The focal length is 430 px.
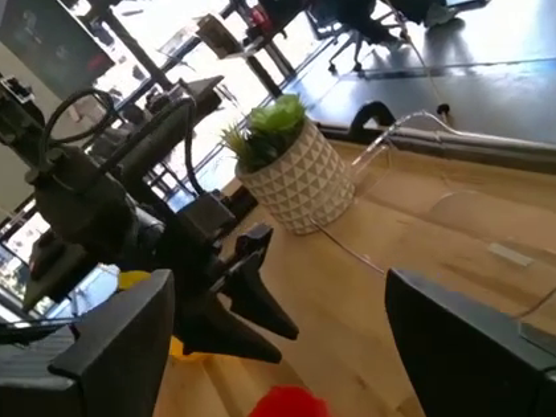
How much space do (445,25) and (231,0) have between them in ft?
5.305

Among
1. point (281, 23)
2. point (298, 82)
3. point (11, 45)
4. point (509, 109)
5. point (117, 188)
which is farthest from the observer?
point (298, 82)

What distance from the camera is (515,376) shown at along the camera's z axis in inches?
2.57

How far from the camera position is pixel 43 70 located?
1.220 meters

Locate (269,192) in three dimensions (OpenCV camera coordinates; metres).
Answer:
(-0.013, -0.021, 0.581)

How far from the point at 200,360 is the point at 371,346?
0.818ft

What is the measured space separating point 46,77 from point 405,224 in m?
1.192

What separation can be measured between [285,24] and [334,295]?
2.203 m

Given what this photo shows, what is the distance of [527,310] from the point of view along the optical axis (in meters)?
0.361

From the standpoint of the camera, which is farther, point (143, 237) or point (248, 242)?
point (248, 242)

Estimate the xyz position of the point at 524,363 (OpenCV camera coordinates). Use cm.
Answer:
(3.5, 2.2, 6.4)

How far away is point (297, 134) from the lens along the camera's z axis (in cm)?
56.6

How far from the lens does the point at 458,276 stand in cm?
42.3

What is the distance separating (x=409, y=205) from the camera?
1.768ft

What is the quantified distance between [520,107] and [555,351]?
2195 millimetres

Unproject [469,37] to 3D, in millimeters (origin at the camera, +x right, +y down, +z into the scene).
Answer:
(1160, -1042, 2707)

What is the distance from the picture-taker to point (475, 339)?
74 millimetres

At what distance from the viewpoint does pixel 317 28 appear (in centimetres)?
352.4

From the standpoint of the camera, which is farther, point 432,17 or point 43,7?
point 432,17

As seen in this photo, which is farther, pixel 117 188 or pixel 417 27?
pixel 417 27

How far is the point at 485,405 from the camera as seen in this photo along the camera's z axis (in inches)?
2.85

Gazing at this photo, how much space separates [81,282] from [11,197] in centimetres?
236.7

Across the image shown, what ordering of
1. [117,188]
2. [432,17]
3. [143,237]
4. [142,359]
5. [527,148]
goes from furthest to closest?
[432,17] > [527,148] > [143,237] > [117,188] > [142,359]
